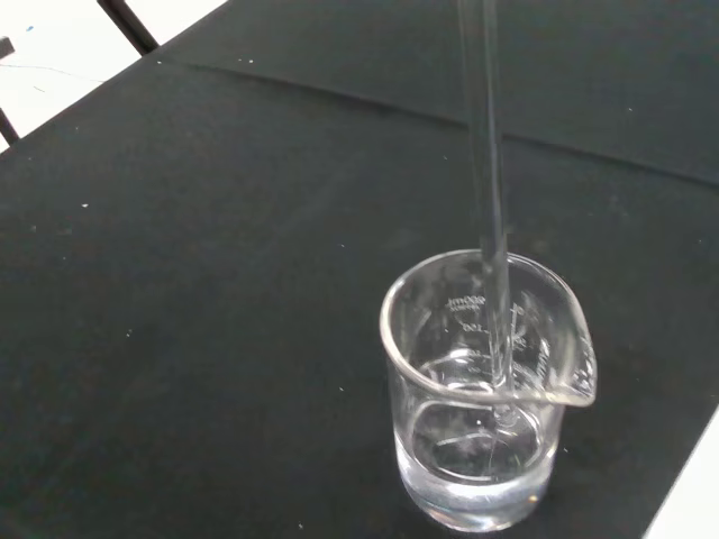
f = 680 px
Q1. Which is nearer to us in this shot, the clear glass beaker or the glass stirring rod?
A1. The clear glass beaker.

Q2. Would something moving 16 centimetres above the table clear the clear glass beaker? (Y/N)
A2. Y.

